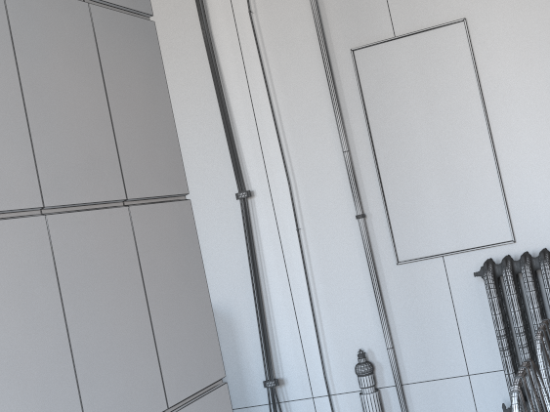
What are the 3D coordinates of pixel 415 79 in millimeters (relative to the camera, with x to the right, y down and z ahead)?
(834, -750, 5065)

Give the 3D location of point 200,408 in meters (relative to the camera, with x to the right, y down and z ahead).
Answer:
(-0.30, 0.83, 3.63)

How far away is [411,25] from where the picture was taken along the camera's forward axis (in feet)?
16.6

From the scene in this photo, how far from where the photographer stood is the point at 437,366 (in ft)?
16.8

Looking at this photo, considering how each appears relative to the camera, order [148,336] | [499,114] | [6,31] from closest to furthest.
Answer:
1. [6,31]
2. [148,336]
3. [499,114]

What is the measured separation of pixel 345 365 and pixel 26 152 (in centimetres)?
295

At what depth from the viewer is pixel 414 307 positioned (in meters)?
5.16

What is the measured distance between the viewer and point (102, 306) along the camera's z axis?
3152mm

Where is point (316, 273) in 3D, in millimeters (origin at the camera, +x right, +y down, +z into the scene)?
(256, 419, 5388)

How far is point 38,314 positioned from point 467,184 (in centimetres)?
289

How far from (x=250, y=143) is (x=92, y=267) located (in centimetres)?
249

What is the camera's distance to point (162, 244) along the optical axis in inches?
142

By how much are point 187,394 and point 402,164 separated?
217 centimetres

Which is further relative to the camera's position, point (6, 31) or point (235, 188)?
point (235, 188)

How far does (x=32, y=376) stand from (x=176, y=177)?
4.21 feet

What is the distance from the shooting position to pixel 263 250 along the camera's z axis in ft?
18.1

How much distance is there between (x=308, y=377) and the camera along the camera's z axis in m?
5.44

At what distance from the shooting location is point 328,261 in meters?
5.35

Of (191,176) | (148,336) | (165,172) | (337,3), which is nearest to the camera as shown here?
(148,336)

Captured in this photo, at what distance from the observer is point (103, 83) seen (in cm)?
343

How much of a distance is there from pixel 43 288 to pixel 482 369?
2980mm

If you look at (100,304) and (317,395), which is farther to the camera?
(317,395)
